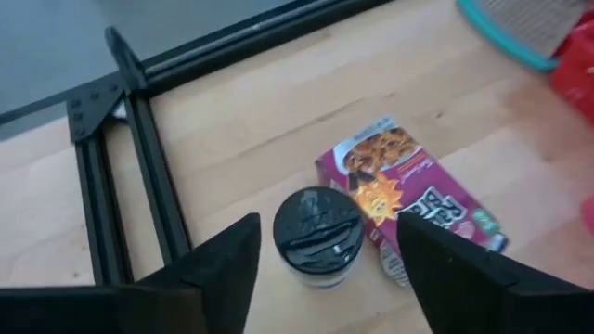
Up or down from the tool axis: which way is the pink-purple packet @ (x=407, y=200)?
down
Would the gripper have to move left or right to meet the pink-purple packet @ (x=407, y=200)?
right
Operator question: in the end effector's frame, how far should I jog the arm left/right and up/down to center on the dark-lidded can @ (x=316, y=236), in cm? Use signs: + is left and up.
[+0.1, -3.2]
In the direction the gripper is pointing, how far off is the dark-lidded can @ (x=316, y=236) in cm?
4.1
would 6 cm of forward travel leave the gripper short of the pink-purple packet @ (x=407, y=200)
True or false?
True
